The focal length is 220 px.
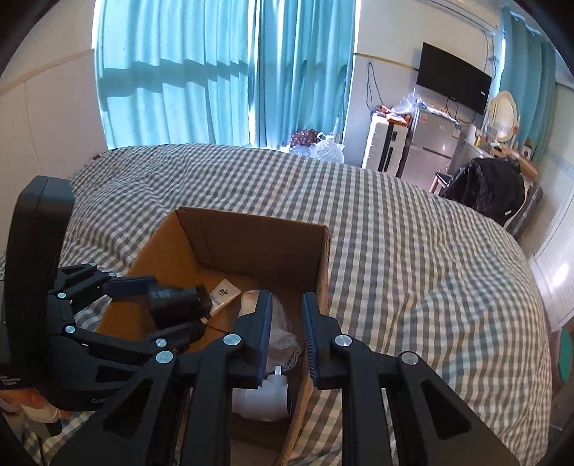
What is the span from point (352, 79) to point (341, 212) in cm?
183.4

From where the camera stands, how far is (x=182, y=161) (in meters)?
0.524

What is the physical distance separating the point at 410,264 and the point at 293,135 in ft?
6.612

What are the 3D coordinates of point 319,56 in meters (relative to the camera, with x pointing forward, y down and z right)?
(1.515, -1.716, 0.304)

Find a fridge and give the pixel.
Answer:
(431, 143)

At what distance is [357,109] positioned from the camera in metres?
1.675

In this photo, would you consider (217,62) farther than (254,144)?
No

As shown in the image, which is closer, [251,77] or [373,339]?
[373,339]

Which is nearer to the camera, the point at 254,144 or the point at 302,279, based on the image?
the point at 302,279

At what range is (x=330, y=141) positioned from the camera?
4.833ft

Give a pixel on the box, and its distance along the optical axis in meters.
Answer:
(250, 236), 0.246 meters

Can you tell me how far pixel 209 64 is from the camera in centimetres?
107.9

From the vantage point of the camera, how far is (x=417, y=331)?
0.229 meters

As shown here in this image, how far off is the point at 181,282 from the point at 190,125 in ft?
4.277

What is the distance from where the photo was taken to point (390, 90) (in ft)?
4.728

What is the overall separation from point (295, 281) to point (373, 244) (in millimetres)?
144

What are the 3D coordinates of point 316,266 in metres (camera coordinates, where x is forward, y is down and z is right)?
(0.251, 0.029, 0.034)

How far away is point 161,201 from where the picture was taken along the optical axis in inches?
15.82

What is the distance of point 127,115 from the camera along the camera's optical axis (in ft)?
2.443
